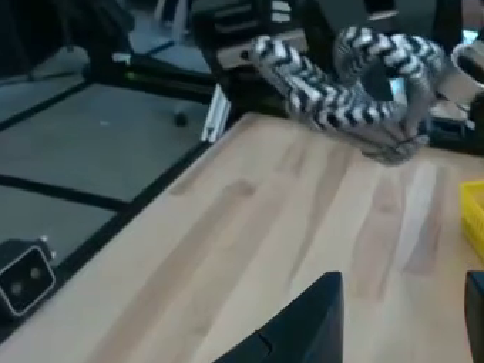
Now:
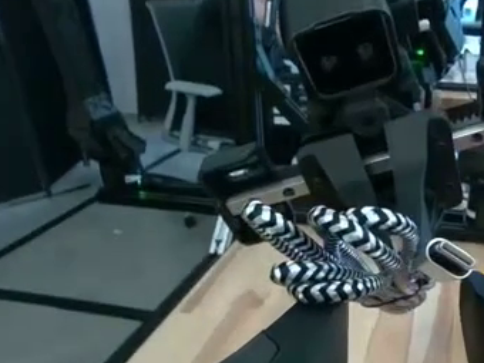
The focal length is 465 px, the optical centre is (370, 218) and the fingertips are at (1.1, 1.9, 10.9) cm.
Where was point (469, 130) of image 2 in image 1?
out of view
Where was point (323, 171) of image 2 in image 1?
[324, 18]
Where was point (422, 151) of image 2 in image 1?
[430, 2]
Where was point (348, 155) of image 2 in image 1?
[352, 5]
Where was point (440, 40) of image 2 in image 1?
out of view
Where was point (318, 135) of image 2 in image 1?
out of view
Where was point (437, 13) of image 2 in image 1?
out of view
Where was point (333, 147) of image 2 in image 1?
out of view
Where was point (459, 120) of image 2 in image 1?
out of view
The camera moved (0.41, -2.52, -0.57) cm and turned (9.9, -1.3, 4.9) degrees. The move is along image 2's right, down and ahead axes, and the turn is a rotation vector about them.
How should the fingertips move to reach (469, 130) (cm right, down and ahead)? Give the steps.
Same point in image 1: out of view, so can't triangulate
Depth by eye ≈ 23.0 cm
Right of the camera = (x - centre x) · depth / focal length = (469 - 370) · 23.0 / 465 = 4.9 cm
Down from the camera = (y - centre y) · depth / focal length = (130 - 218) · 23.0 / 465 = -4.4 cm
From the fingertips = (right, down, depth) - fingertips = (4.9, -4.4, 23.0) - (1.1, 1.9, 10.9) = (3.8, -6.3, 12.1) cm
If I closed now, would that point be between the fingertips? no
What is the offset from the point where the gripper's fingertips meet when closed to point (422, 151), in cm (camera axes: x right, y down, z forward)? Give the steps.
Same point in image 1: (430, 2)
Lens distortion: small
With the camera's turn undone = (430, 2) rotated by (-9.9, 1.3, -4.9) degrees = (422, 88)
Disparity in y = 88 - 151 = -63 px
Pixels from centre = 88 - 218 = -130 px
Depth = (focal length · move down - pixels from centre · move ahead) / disparity = (465 · (-2.52) - (-130) · (-0.57)) / (-63) = (-1171.8 - 74.1) / (-63) = -1245.9 / (-63) = 19.8 cm
Right of the camera = (x - centre x) · depth / focal length = (422 - 370) · 19.8 / 465 = 2.2 cm
Down from the camera = (y - centre y) · depth / focal length = (151 - 218) · 19.8 / 465 = -2.9 cm
From the fingertips = (right, down, depth) - fingertips = (2.2, -2.9, 19.8) - (1.1, 1.9, 10.9) = (1.1, -4.8, 8.9) cm
If I closed now, would that point be between the fingertips? no
